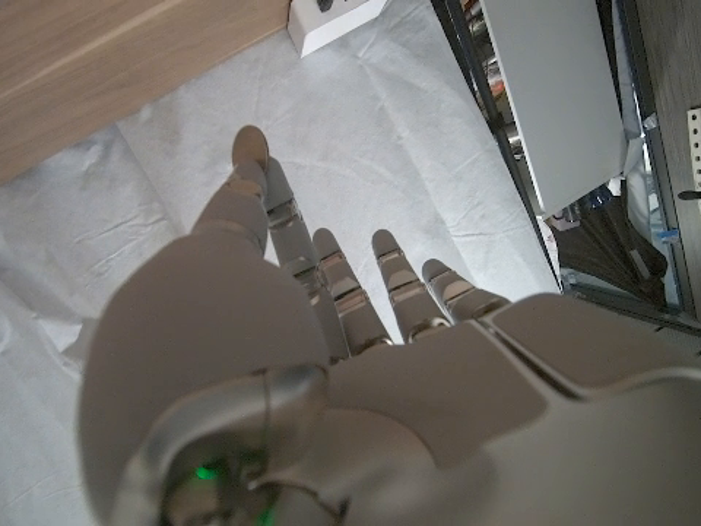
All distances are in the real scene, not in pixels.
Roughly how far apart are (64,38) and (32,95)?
84 millimetres

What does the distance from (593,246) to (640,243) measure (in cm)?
21.9

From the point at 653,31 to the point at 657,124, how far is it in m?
0.372

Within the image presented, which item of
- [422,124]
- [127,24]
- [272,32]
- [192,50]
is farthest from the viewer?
[422,124]

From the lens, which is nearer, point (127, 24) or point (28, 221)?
point (127, 24)

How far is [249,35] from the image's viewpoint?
479mm

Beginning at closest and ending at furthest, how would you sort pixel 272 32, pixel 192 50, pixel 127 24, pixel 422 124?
pixel 127 24 → pixel 192 50 → pixel 272 32 → pixel 422 124

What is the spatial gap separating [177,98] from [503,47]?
159.2 cm

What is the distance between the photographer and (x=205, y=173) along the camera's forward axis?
0.530 metres

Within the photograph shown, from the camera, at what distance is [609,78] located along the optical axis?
174.4 centimetres

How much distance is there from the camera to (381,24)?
57.8cm

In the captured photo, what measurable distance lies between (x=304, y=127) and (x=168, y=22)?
0.250 m

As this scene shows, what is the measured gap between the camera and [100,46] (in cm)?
31.4

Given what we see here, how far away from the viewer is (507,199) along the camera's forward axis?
2.217 feet

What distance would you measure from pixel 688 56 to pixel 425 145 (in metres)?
1.650

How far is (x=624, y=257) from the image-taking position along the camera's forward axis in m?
1.959

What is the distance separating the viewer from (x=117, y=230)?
0.486 metres

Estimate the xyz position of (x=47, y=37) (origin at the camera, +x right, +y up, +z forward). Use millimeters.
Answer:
(-269, 184, 269)

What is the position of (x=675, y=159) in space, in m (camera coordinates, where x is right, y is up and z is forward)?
(1.495, 0.434, 1.701)

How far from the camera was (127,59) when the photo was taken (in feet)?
1.164

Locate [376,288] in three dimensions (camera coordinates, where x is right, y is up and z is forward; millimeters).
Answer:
(46, -46, 628)

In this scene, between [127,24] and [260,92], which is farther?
[260,92]
